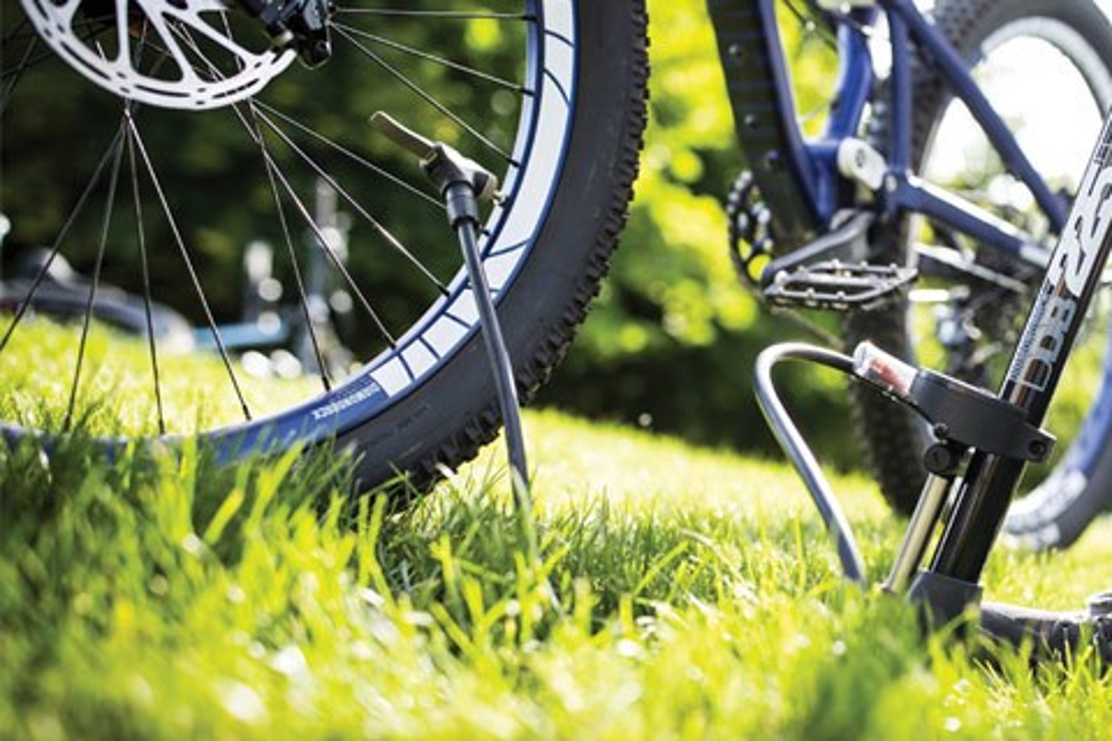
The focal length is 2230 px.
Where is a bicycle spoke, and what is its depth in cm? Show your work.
Location: (188, 267)
Endpoints: (128, 114), (249, 420)
Span in the image = √((249 - 128)² + (420 - 114)²) = 329 px
Actual span ≈ 19.5 cm
Depth = focal length × actual span / span in the image = 2230 × 19.5 / 329 = 132.2 cm
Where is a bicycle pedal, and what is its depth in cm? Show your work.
Location: (839, 285)
Endpoints: (765, 290), (913, 279)
Span in the image = √((913 - 765)² + (290 - 279)²) = 148 px
Actual span ≈ 11.1 cm
Depth = focal length × actual span / span in the image = 2230 × 11.1 / 148 = 167.2 cm
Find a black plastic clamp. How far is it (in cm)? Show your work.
Location: (955, 408)
Endpoints: (853, 357), (1048, 455)
Span in the image = √((1048 - 853)² + (455 - 357)²) = 218 px
Actual span ≈ 12.2 cm
Depth = focal length × actual span / span in the image = 2230 × 12.2 / 218 = 124.8 cm
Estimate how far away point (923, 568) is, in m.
1.238
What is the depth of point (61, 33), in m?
1.191
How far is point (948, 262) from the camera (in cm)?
186.7
